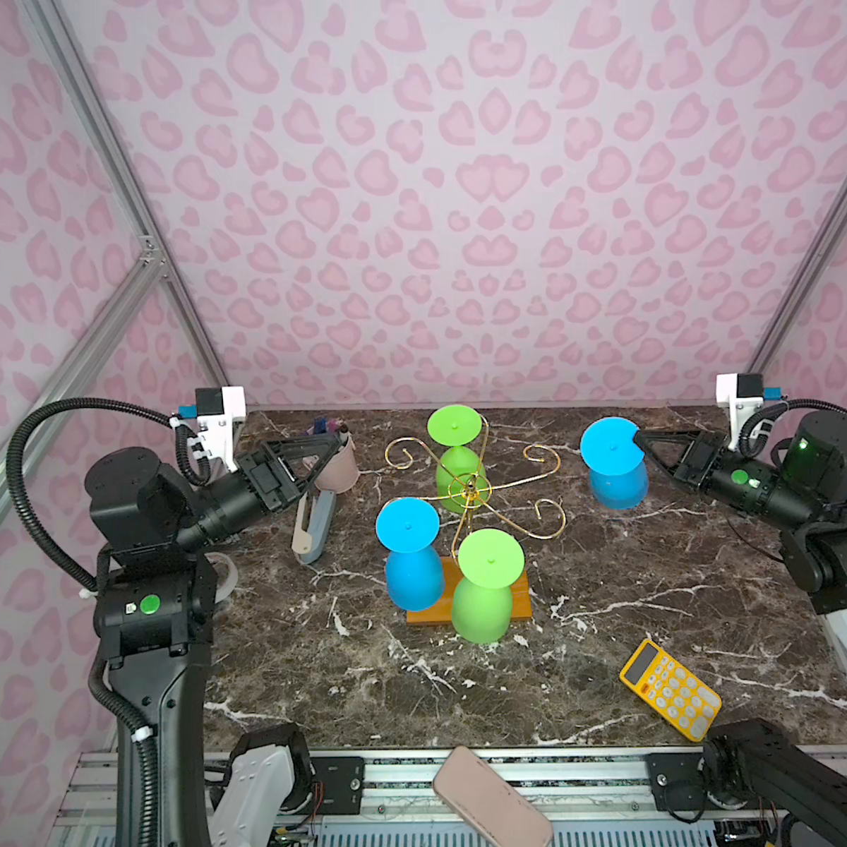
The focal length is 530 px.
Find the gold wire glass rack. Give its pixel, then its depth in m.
(474, 489), 0.687 m
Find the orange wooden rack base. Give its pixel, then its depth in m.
(521, 596), 0.918 m
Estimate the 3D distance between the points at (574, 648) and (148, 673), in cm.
65.5
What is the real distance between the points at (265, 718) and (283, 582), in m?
0.227
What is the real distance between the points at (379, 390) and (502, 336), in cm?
32.0
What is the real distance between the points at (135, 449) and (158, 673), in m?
0.182
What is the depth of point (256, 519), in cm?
52.5
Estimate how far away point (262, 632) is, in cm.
90.0
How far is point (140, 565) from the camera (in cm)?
45.4
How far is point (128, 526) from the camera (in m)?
0.416
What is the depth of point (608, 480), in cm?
70.4
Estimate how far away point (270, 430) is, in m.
1.189
